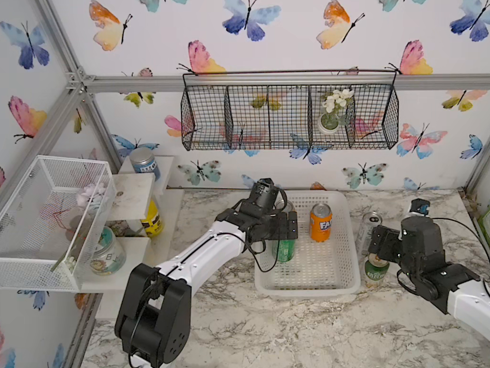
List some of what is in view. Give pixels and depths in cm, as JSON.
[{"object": "white stepped shelf unit", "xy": [160, 189], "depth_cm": 102.1}, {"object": "white flower vase", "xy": [336, 104], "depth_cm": 90.8}]
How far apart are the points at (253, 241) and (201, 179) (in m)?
0.623
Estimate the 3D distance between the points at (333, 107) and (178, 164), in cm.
56.7
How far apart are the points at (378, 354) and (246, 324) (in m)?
0.337
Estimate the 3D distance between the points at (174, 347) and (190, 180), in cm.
81.3
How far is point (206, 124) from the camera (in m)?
1.030
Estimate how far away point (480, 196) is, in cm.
123.5
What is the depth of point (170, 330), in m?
0.496
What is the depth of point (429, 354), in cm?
87.7
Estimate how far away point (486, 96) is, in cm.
100.9
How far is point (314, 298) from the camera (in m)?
0.970
